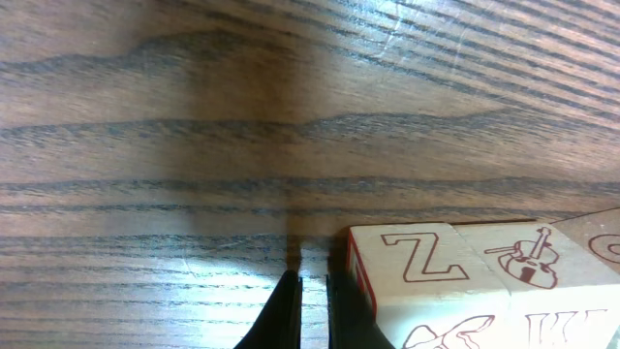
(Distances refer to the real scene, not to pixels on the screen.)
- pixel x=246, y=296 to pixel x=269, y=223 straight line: 3cm
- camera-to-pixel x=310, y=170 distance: 8cm
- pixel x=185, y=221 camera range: 9cm
